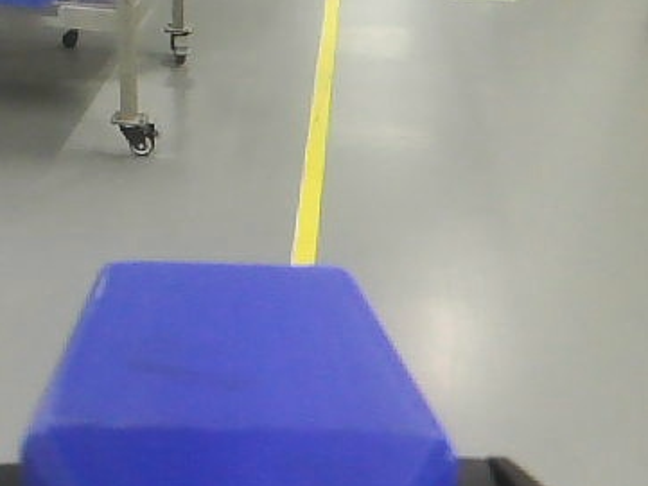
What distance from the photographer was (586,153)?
267.1 centimetres

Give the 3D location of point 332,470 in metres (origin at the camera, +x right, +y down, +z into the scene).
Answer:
(0.001, 0.020, 0.079)

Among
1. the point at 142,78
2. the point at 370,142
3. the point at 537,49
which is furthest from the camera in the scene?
the point at 537,49

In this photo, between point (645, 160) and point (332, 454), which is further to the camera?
point (645, 160)

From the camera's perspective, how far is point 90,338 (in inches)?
3.78

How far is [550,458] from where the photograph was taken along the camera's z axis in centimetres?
160.3

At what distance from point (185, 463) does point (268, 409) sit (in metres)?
0.01

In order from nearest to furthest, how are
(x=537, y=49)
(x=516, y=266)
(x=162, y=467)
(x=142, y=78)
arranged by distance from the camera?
(x=162, y=467), (x=516, y=266), (x=142, y=78), (x=537, y=49)

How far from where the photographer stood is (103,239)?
2.05 m

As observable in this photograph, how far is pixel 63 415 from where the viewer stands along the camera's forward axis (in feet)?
0.27

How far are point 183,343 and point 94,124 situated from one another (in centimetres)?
257.3

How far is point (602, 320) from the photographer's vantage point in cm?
197.9

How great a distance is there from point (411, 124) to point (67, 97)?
1.05 meters

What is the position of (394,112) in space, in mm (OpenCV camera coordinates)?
(212, -405, 2813)

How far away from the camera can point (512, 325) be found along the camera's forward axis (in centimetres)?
192.7

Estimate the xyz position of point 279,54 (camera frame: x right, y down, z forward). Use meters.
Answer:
(-0.159, -0.660, 3.144)

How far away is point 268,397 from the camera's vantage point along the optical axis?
0.09m

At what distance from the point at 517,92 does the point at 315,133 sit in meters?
0.78

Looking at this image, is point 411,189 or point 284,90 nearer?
point 411,189

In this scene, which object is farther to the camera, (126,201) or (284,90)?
(284,90)

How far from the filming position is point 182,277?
113 mm

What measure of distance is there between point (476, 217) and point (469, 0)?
1799 millimetres

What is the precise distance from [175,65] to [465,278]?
1413 millimetres
